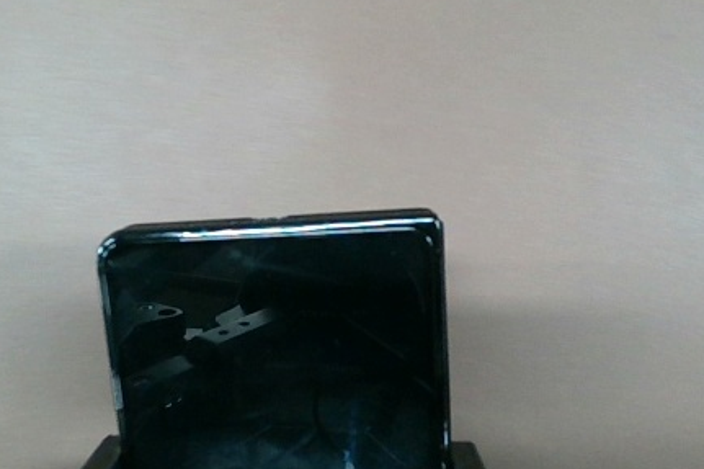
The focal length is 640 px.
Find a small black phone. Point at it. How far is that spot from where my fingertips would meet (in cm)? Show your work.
Where the fingertips would meet: pixel (290, 464), depth ≈ 16.4 cm
Small black phone: pixel (280, 363), depth ≈ 13.2 cm
Ahead = object depth − fingertip depth = 13.2 − 16.4 = -3.2 cm
Right of the fingertips ≈ 0.0 cm
Down from the fingertips ≈ -3.3 cm
Straight-line distance = √(ahead² + right² + down²) = √((-3.2)² + 0.0² + (-3.3)²) = 4.6 cm
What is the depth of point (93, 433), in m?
0.187
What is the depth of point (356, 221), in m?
0.127
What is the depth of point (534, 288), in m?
0.205
